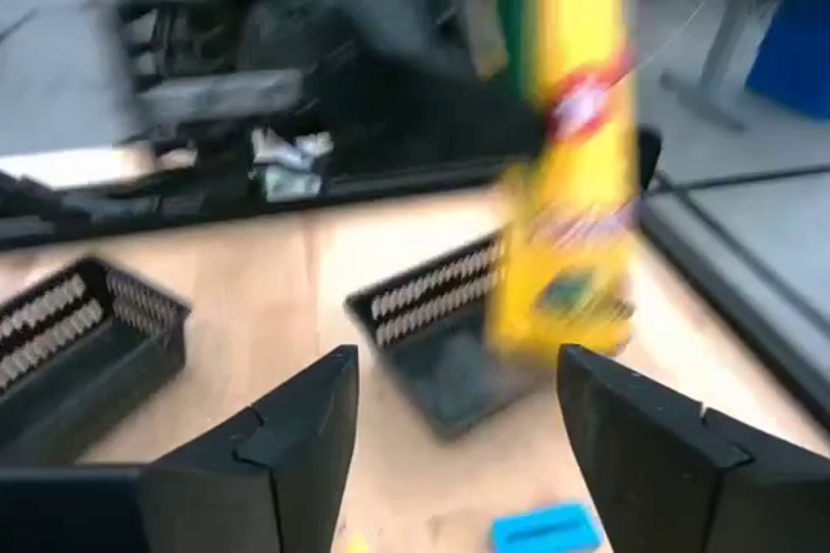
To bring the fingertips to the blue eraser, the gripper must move 2.6 in to the right, 6.2 in down and 4.0 in forward.
